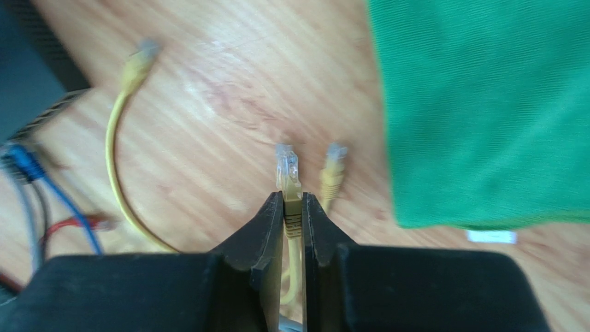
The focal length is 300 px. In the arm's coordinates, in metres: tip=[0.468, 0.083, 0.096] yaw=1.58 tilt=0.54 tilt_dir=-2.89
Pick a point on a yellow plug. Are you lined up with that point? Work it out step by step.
Yellow plug: pixel (330, 175)
Where the gripper would land: (306, 151)
Gap right in the image: about 0.018 m
Gap up in the image: about -0.018 m
Image right, in the arm's axes = (cos(yaw), sin(yaw)) = (cos(1.58), sin(1.58)) = (-0.009, 1.000)
Image up, in the arm's axes = (-sin(yaw), cos(yaw)) = (-1.000, -0.009)
Move = gap right * image right + gap up * image up = 0.018 * (-0.009, 1.000) + (-0.018) * (-1.000, -0.009) = (0.018, 0.018) m
New position = tip + move = (0.468, 0.083) + (0.018, 0.018) = (0.486, 0.101) m
Length of the move = sqrt(0.018^2 + 0.018^2) = 0.025 m
Lined up (within 0.02 m)? 0.025 >= 0.02, so no
